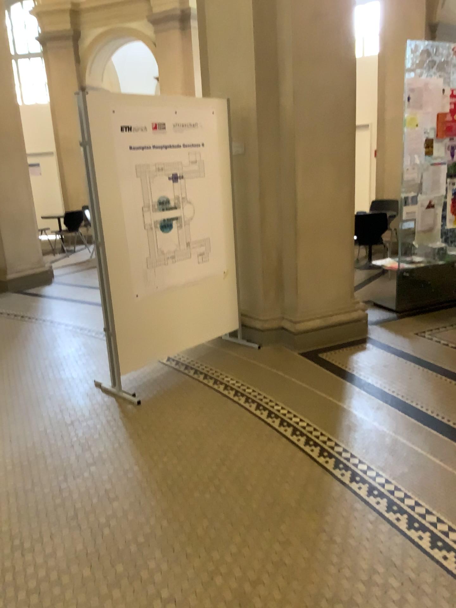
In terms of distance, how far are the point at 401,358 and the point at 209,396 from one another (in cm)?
150

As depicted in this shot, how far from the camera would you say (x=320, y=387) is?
135 inches

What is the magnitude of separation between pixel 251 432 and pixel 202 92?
300cm

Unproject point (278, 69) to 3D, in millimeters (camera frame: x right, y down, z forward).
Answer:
(360, -1717, 3738)

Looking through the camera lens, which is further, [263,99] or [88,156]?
[263,99]

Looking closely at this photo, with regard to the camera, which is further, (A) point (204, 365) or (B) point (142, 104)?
(A) point (204, 365)

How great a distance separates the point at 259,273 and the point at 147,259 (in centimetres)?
107

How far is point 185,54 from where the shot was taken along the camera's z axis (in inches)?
189

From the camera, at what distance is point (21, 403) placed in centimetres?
343

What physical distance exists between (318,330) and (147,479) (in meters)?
2.12

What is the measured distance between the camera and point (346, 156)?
4023 millimetres

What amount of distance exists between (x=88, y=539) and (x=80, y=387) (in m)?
1.62

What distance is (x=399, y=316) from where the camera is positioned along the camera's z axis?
4777mm

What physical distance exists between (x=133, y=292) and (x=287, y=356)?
4.42 ft

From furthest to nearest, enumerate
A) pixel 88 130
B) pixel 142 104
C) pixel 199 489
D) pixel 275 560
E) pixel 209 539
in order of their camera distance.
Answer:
pixel 142 104
pixel 88 130
pixel 199 489
pixel 209 539
pixel 275 560

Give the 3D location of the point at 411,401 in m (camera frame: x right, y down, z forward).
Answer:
(1.12, 0.61, 3.14)

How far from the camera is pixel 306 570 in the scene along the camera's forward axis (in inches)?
75.0

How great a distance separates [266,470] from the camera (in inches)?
99.6

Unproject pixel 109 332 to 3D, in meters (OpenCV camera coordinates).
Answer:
(-0.80, 0.20, 3.40)

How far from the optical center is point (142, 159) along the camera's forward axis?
3.31 meters

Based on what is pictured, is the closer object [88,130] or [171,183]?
[88,130]

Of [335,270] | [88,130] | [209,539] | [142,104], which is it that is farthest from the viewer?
[335,270]

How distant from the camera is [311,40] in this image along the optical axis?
3.63m
